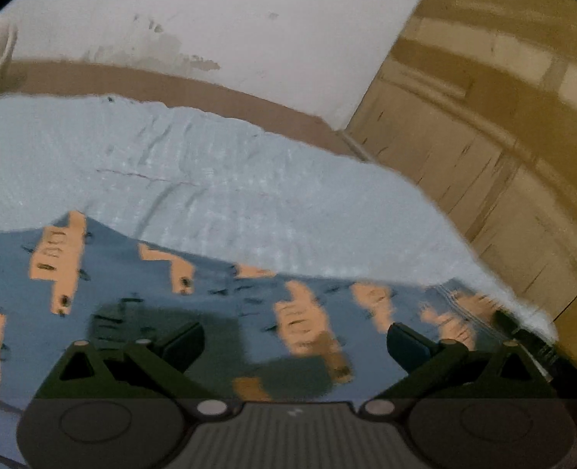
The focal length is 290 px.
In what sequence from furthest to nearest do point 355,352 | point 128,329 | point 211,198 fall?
point 211,198, point 355,352, point 128,329

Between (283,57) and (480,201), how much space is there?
1.061m

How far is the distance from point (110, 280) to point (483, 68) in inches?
46.68

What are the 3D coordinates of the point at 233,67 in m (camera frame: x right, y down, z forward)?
(-0.262, -0.788, 1.161)

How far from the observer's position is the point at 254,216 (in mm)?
327

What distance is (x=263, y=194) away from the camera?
1.222ft

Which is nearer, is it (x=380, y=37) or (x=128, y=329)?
(x=128, y=329)

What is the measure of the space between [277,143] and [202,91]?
0.678 meters

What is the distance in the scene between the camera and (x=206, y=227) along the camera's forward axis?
281 mm

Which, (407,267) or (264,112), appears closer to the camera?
(407,267)

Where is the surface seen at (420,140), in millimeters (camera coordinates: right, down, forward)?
(514, -377, 999)

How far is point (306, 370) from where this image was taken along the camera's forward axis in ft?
0.605

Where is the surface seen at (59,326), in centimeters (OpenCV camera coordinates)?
(-14.2, 5.3, 12.7)

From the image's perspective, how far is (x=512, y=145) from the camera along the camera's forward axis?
0.636 metres

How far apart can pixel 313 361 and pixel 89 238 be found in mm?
197

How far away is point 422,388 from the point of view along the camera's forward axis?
6.4 centimetres

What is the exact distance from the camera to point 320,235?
35.5 centimetres

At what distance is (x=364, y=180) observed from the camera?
59.9 centimetres

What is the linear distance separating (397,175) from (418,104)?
0.534 meters

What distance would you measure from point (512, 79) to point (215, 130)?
938mm

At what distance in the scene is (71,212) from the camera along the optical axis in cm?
18.5

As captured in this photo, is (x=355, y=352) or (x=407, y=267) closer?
(x=355, y=352)

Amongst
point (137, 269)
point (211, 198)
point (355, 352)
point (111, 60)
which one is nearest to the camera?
point (137, 269)
